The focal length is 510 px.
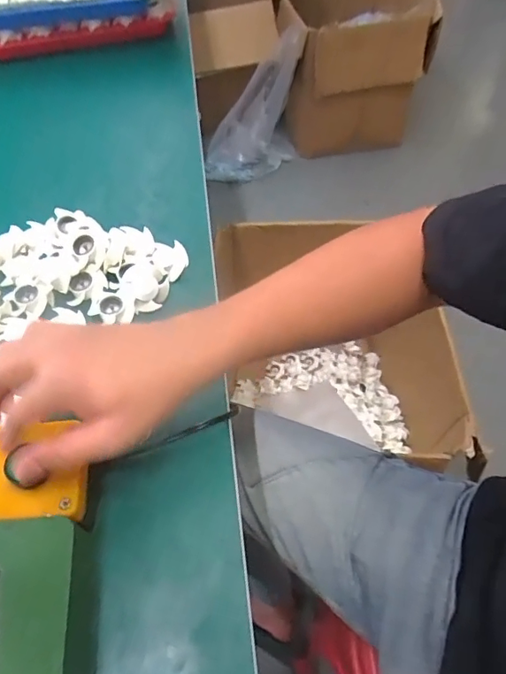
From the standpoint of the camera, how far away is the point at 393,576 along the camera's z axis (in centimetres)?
49.5

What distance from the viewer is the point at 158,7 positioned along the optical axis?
72.9 cm

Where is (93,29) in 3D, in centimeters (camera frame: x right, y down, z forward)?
(-23.7, -45.5, 72.9)

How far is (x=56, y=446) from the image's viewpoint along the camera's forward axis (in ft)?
0.974

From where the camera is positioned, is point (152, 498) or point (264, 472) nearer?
point (152, 498)

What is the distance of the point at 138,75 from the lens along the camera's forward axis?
842 mm

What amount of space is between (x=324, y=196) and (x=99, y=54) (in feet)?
3.785

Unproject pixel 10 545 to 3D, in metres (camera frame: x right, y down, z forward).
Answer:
(-0.152, 0.130, 0.310)

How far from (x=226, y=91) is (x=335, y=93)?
0.329 m

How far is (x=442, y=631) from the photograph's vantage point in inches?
17.84

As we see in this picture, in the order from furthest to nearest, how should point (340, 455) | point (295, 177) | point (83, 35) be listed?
point (295, 177), point (83, 35), point (340, 455)

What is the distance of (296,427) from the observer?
24.28 inches

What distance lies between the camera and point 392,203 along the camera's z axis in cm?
192.7

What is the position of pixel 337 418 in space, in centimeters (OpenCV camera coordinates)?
(17.4, 17.1, 108.6)

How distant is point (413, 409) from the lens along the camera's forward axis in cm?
105.7

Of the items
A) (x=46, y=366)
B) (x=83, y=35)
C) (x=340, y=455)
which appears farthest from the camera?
(x=83, y=35)

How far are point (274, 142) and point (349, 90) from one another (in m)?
0.261

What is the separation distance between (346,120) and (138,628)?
1.617 m

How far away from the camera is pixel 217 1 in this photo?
5.706 feet

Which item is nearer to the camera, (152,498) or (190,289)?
(152,498)

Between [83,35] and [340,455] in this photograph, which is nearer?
[340,455]

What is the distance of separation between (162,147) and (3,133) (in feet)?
0.948

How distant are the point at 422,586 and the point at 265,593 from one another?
0.431m
